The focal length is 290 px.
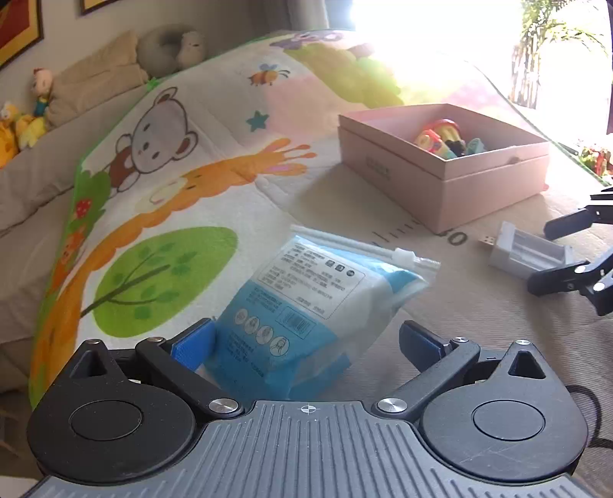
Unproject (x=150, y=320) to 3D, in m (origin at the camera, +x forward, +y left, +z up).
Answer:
(0.199, 0.124, -0.053)

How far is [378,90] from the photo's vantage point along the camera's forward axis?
0.492 m

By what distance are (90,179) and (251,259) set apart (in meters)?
0.614

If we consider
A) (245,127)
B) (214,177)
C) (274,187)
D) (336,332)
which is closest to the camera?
(336,332)

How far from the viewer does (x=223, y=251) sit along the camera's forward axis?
0.255 m

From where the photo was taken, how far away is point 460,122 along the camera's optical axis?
36.0 centimetres

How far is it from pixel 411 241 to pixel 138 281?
0.820 feet

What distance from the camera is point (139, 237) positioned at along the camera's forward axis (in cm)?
29.7

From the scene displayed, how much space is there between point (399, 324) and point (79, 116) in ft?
4.119

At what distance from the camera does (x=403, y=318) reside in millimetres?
173

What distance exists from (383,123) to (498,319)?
0.303 meters

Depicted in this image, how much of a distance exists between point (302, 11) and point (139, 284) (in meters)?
0.929

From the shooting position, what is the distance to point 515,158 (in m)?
0.214

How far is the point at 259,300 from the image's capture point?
12.8 centimetres

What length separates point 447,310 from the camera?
0.565 ft

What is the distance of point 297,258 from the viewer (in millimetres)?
137

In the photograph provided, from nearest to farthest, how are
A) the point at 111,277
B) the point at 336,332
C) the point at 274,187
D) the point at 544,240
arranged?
the point at 336,332, the point at 544,240, the point at 111,277, the point at 274,187

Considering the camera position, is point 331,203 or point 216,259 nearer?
point 216,259

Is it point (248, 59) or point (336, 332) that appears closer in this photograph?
point (336, 332)

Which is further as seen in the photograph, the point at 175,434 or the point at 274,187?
the point at 274,187

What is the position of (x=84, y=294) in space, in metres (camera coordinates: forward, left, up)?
(0.240, 0.242, -0.045)

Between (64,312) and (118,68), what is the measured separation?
1107mm

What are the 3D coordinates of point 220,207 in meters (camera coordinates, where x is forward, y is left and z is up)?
(0.319, 0.100, 0.052)
